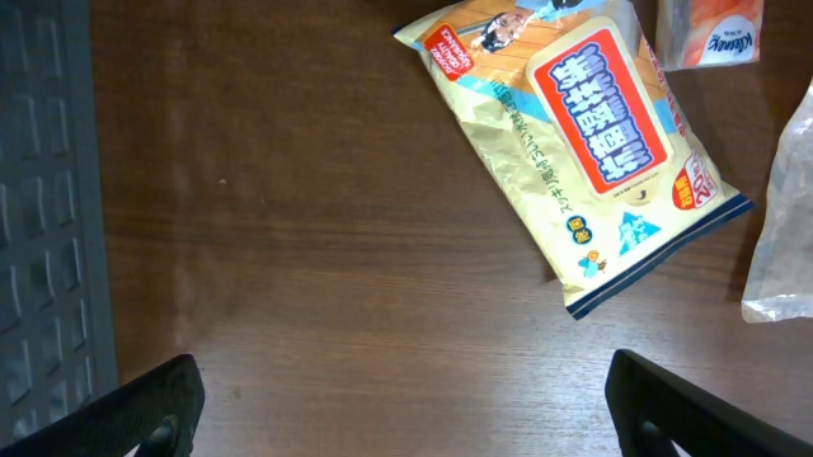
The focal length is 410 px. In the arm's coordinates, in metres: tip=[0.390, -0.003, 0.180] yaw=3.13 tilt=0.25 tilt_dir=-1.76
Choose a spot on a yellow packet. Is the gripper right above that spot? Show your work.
Yellow packet: pixel (543, 67)
Spot straight below the gripper: (393, 221)
Gap right in the image ≈ 0.084 m
Gap up in the image ≈ 0.095 m
Image right, in the arm's axes = (cos(yaw), sin(yaw)) = (cos(3.13), sin(3.13)) = (-1.000, 0.012)
Image up, in the arm's axes = (-sin(yaw), cos(yaw)) = (-0.012, -1.000)
Move = gap right × image right + gap up × image up = 0.084 × (-1.000, 0.012) + 0.095 × (-0.012, -1.000) = (-0.085, -0.094) m
Goal = tip + move = (0.390, -0.003) + (-0.085, -0.094) = (0.305, -0.097) m
Length of the move = √((-0.085)² + (-0.094)²) = 0.127 m
Lined up (within 0.02 m)? 0.127 ≥ 0.02, so no
